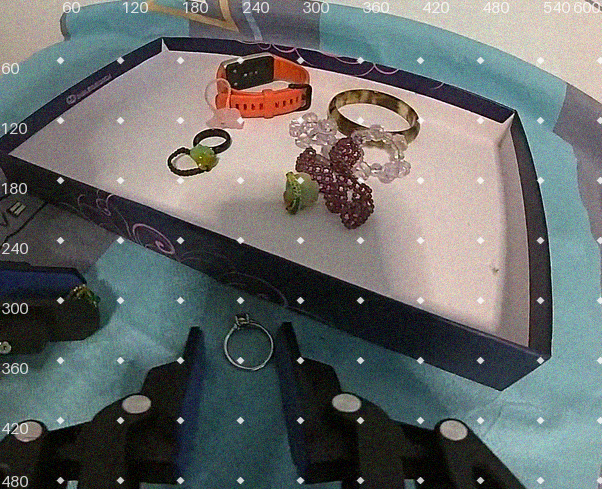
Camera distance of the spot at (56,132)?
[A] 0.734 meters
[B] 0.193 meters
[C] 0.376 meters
B

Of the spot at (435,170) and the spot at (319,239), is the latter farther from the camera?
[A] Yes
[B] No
B

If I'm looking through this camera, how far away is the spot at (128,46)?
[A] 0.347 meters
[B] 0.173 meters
A

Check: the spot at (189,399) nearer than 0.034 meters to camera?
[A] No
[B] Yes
A

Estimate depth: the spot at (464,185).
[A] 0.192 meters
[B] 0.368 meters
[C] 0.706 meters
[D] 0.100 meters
A

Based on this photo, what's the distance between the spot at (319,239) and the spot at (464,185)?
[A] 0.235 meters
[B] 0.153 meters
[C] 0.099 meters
C

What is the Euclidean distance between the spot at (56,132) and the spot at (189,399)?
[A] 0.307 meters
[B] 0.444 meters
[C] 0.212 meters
C

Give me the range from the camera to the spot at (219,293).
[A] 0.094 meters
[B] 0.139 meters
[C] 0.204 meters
B

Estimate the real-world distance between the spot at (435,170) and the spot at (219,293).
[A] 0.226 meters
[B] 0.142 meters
B

